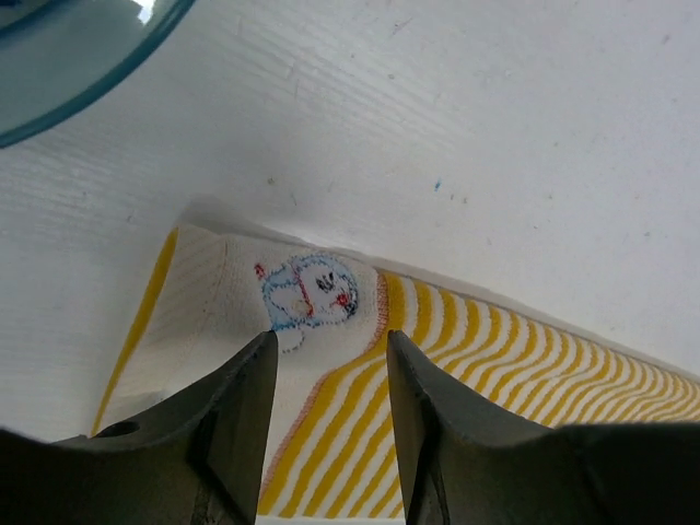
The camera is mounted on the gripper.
closer to viewer the surface at (401, 290) vs the surface at (631, 395): the surface at (401, 290)
estimated depth of the surface at (275, 50): 154 millimeters
the surface at (616, 399) z-depth: 314 millimeters
distance camera to the surface at (497, 97): 192 millimeters
the surface at (360, 41) camera depth: 163 millimeters
depth reading for the surface at (131, 265): 170 millimeters
